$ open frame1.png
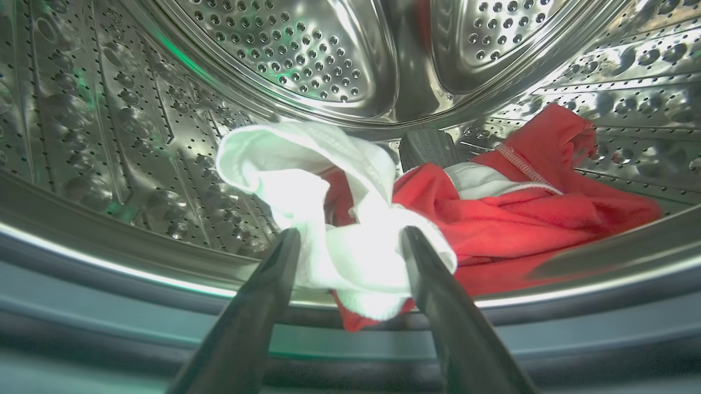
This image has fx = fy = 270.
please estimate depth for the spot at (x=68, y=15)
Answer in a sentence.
The camera sees the spot at (x=68, y=15) at a depth of 8.7 inches.

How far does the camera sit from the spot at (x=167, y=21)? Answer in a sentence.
Looking through the camera, the spot at (x=167, y=21) is about 10.5 inches away.

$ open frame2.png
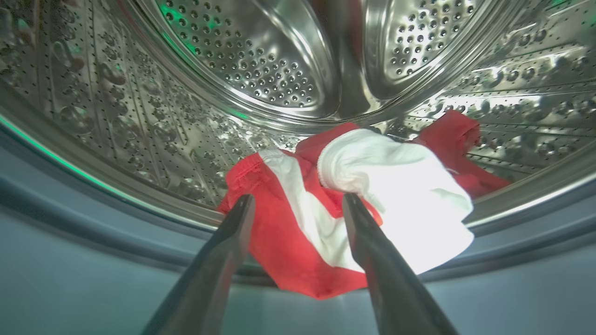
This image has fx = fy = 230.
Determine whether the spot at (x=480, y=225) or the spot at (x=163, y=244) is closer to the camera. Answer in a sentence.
Comparing how far the spot at (x=480, y=225) and the spot at (x=163, y=244) are from the camera, the nearer is the spot at (x=480, y=225).

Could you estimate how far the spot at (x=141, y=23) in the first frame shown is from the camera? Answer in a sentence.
The scene depth at the spot at (x=141, y=23) in the first frame shown is 10.2 inches.

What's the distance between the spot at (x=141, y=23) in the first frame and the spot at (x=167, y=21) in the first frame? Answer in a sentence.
Between the spot at (x=141, y=23) in the first frame and the spot at (x=167, y=21) in the first frame, the distance is 1.0 inches.

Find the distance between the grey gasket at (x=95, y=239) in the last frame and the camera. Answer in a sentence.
The distance from the camera to the grey gasket at (x=95, y=239) in the last frame is 5.5 inches.

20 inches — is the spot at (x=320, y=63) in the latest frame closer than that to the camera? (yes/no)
Yes.

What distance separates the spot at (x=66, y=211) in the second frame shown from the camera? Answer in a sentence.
Relative to the camera, the spot at (x=66, y=211) in the second frame shown sits at a depth of 5.3 inches.

